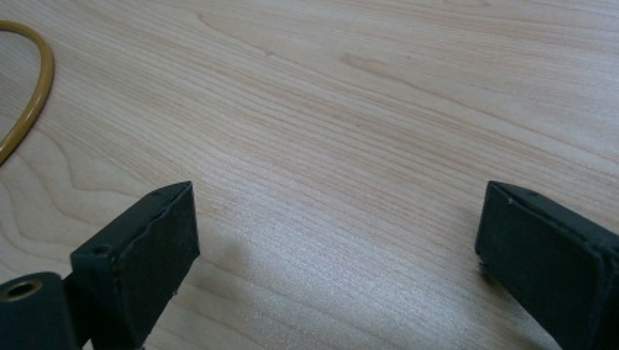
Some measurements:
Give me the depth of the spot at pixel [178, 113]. The camera is 14.8 cm from the spot at pixel [178, 113].
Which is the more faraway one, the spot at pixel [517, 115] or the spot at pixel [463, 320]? Probably the spot at pixel [517, 115].
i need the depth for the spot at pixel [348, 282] Around 10.3 cm.
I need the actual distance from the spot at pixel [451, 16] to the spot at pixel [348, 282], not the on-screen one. Around 13.8 cm, point to point.
